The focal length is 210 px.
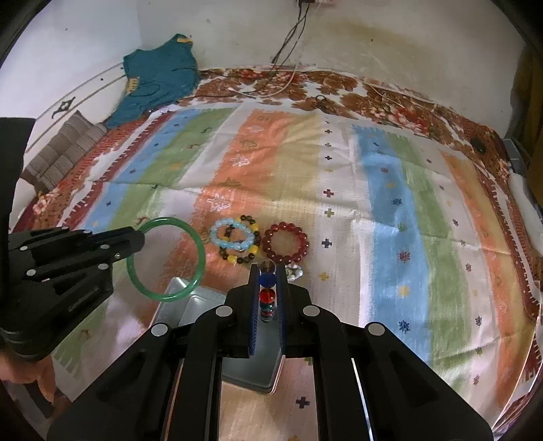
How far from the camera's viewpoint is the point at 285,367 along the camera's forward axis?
0.669ft

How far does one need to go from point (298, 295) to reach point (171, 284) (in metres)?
0.178

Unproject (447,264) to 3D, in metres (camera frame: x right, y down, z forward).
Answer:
(0.330, 0.080, 0.281)

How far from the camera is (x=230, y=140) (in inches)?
19.08

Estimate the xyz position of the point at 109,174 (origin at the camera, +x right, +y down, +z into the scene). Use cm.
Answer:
(-43.9, -12.9, 43.4)

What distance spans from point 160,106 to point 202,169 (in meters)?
0.520

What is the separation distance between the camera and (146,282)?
0.263 metres

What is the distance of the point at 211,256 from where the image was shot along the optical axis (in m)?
0.306

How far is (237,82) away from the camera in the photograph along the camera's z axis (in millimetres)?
734

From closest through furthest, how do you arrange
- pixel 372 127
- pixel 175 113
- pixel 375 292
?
pixel 375 292
pixel 372 127
pixel 175 113

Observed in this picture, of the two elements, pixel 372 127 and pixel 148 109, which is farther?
pixel 148 109

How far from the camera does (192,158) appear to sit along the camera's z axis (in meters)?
0.446

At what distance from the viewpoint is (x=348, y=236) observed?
31.6 centimetres

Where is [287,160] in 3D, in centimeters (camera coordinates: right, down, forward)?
(3.6, -13.3, 43.8)

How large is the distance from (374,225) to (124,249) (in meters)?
0.347

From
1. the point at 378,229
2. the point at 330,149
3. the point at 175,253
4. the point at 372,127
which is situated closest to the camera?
the point at 175,253

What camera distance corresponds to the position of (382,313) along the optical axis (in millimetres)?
245

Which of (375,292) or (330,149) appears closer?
(375,292)

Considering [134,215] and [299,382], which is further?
[134,215]

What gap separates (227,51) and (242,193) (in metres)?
0.889

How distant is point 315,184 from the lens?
1.285ft

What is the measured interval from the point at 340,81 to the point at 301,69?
189 mm

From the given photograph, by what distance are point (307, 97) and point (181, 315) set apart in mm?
764
